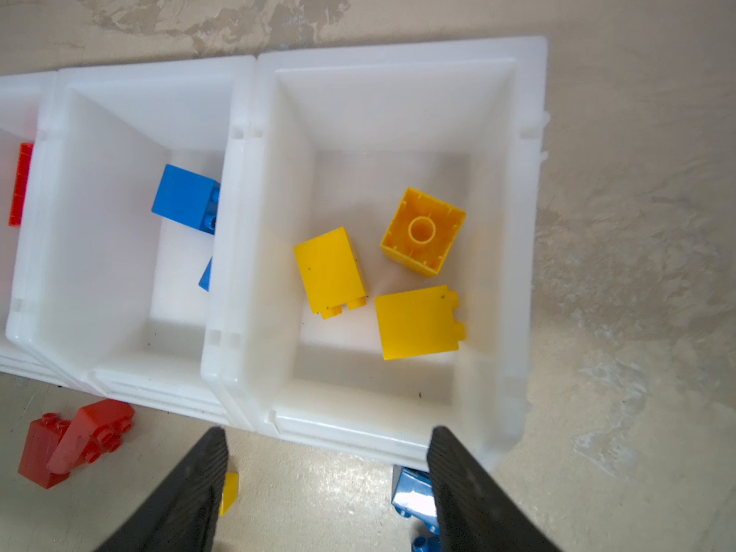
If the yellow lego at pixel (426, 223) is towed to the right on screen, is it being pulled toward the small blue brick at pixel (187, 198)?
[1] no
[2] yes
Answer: [1] no
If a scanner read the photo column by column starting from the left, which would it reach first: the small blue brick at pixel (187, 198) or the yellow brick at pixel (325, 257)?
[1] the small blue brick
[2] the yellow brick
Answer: [1] the small blue brick
